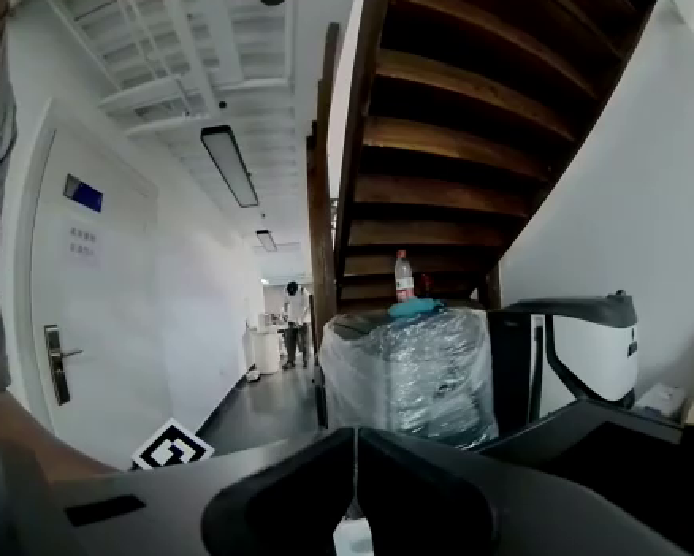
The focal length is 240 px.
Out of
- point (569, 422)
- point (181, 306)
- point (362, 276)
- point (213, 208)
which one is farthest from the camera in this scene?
point (213, 208)

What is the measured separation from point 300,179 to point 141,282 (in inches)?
78.27

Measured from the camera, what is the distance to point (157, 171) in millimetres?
1638

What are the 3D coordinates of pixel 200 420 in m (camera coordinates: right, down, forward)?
(-1.436, 1.320, 1.864)

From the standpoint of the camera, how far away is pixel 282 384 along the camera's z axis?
3.270m

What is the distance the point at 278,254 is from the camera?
4625 millimetres

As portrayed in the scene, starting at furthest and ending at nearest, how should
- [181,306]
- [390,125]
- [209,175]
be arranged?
[209,175] → [181,306] → [390,125]

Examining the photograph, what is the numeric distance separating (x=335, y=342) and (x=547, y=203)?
5.045 feet

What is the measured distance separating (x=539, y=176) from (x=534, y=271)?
2.071ft

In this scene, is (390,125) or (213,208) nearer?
(390,125)

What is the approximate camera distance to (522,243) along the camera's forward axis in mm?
1480

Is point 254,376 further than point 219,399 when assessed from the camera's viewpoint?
Yes

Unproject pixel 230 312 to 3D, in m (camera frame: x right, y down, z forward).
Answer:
(-1.737, 0.484, 3.371)

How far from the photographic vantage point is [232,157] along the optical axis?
5.450 feet

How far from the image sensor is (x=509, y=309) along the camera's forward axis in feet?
3.402

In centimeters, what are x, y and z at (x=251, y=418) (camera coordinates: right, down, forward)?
(-102.6, 144.4, 215.7)

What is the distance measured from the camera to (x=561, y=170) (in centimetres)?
106.8

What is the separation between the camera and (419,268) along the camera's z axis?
167.9 cm

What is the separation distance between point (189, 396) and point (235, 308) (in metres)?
1.979

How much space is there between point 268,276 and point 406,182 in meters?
3.889

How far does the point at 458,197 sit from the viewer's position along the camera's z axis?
49.25 inches

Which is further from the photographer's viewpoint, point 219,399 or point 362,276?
point 219,399

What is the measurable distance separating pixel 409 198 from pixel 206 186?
248.6 centimetres
